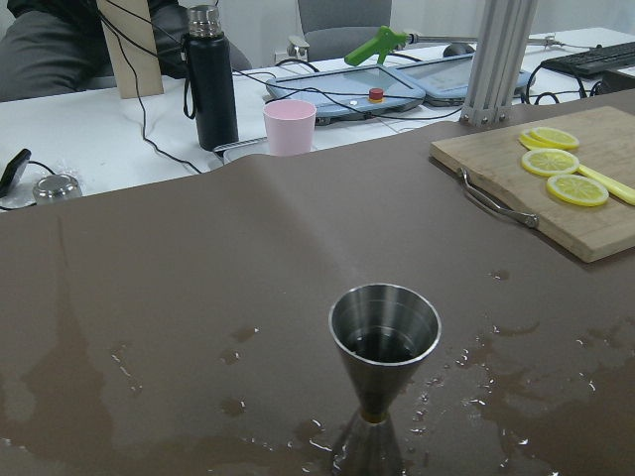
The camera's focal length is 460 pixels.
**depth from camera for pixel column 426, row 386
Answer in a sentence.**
Seen from the camera, pixel column 426, row 386 lies at a depth of 0.306m.

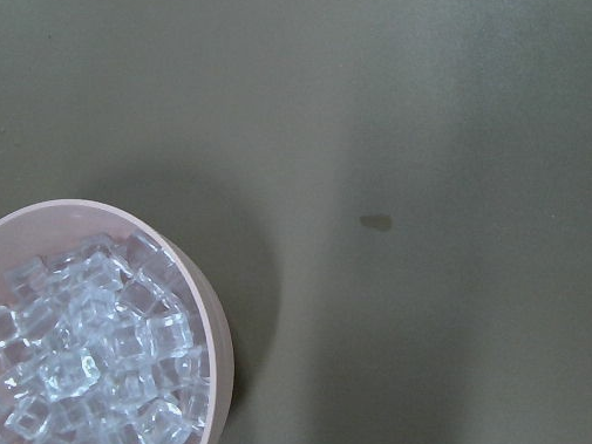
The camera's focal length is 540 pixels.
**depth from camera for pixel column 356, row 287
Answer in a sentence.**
Seen from the camera, pixel column 356, row 287 lies at a depth of 0.357m.

